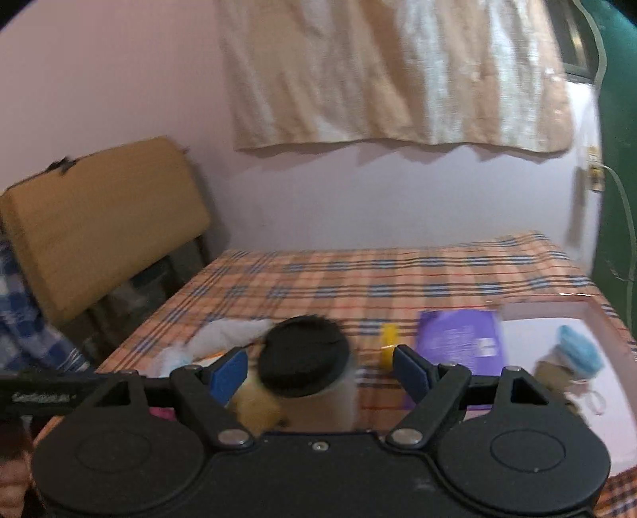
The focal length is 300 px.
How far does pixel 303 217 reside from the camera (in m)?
1.19

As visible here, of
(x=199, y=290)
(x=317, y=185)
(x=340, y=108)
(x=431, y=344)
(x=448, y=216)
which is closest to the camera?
(x=431, y=344)

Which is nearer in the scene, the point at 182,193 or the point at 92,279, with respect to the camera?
the point at 92,279

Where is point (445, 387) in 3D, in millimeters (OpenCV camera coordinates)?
(36, 31, 76)

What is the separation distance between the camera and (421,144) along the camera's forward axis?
0.91m

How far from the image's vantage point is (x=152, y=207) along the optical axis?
90.5 cm

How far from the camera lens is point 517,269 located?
0.48m

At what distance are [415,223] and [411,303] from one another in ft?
2.21

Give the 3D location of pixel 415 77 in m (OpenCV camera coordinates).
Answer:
(0.309, -0.651, 0.762)

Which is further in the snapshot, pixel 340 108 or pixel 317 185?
pixel 317 185

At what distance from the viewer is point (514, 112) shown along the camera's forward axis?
725 mm

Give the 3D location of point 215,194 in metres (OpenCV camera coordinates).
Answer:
(-0.481, -0.386, 1.259)

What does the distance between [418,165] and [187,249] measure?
1.17 m

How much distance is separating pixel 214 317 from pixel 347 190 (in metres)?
0.75

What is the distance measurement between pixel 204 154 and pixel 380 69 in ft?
2.71

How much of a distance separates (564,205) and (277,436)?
1241 mm

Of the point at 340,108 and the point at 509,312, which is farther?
the point at 340,108

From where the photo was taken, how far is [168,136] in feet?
3.84

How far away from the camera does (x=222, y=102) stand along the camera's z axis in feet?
3.36

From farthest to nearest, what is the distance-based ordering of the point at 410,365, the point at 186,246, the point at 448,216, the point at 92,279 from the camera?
1. the point at 186,246
2. the point at 448,216
3. the point at 92,279
4. the point at 410,365

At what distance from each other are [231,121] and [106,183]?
1.865 feet

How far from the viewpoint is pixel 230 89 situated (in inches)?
36.70

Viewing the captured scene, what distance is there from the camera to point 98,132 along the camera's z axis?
125.2 centimetres
